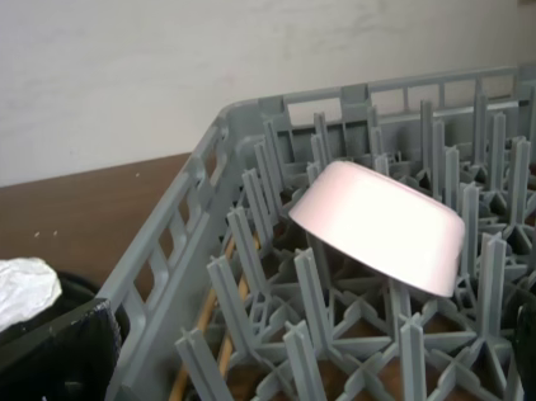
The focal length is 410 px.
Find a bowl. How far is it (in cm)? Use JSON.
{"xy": [374, 218], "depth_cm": 24.0}
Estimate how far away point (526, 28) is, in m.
0.584
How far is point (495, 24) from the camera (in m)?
0.580
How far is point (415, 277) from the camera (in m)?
0.229
